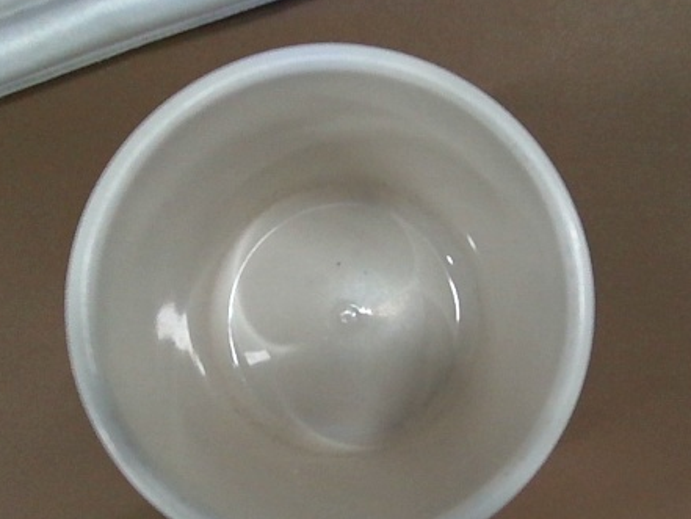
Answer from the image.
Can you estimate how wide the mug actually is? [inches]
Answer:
4.0
